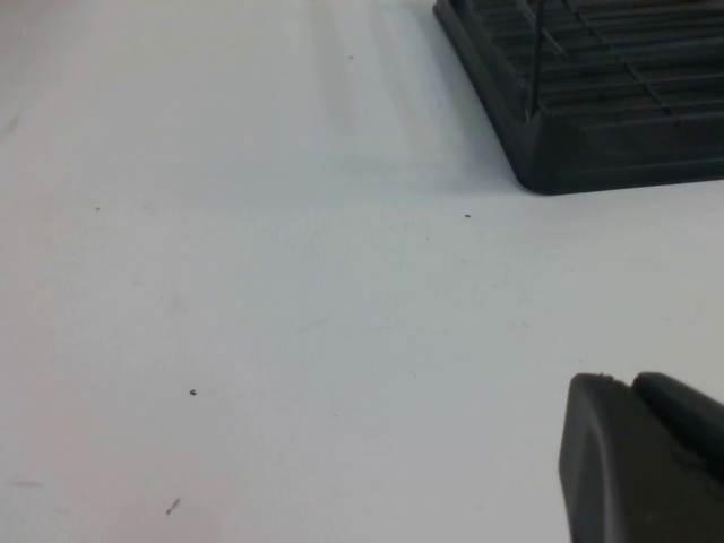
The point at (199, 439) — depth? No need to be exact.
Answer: 0.28 m
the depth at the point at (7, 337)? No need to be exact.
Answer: 0.33 m
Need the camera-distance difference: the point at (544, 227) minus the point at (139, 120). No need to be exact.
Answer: -0.12 m
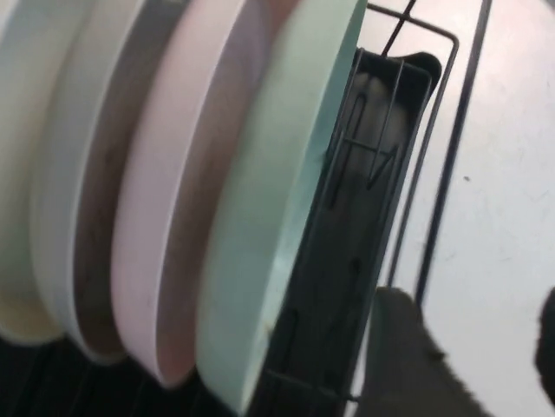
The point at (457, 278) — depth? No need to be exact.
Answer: 0.35 m
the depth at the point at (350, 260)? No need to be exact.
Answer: 0.35 m
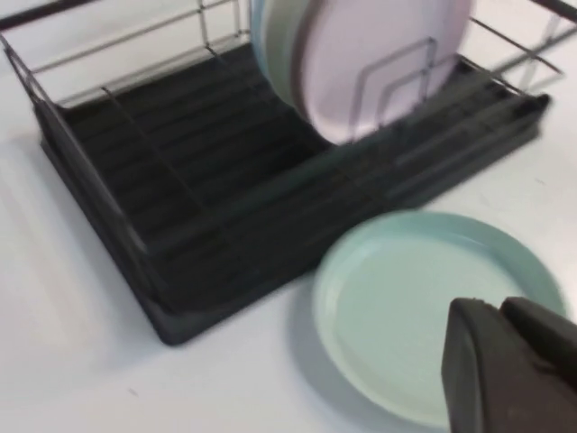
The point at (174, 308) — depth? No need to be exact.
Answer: 0.43 m
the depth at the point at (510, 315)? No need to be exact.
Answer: 0.10 m
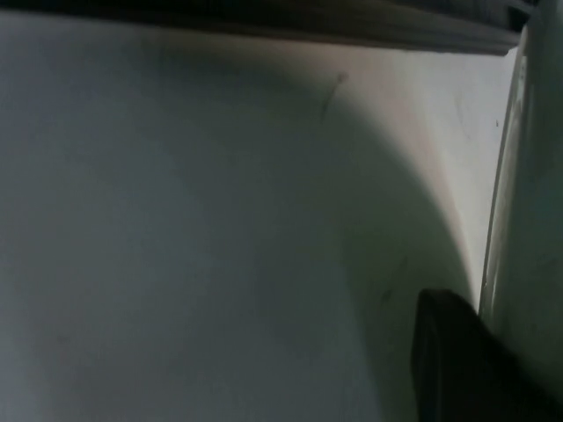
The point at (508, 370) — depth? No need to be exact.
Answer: 0.08 m
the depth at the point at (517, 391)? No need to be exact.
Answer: 0.07 m
